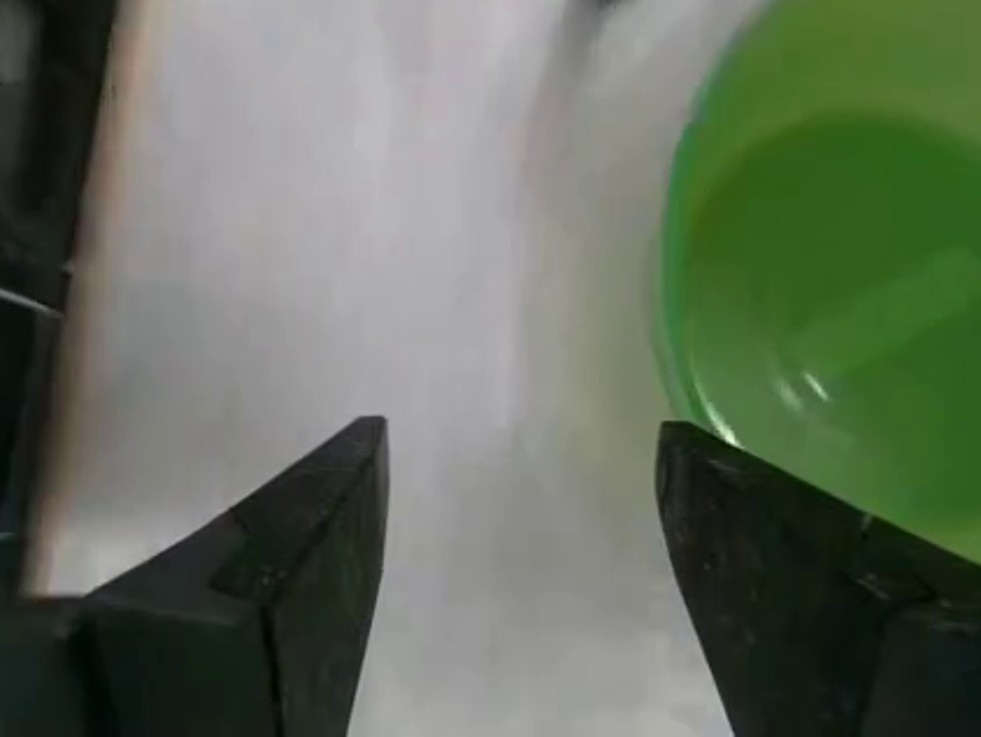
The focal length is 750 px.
Q: lateral offset of the lime bowl at x=889, y=298 from the end effector's fingertips. Answer in a sentence.
=> That's 3.1 inches right.
what depth is the lime bowl at x=889, y=298 at
Tell me briefly.
=> 6.0 inches, roughly.
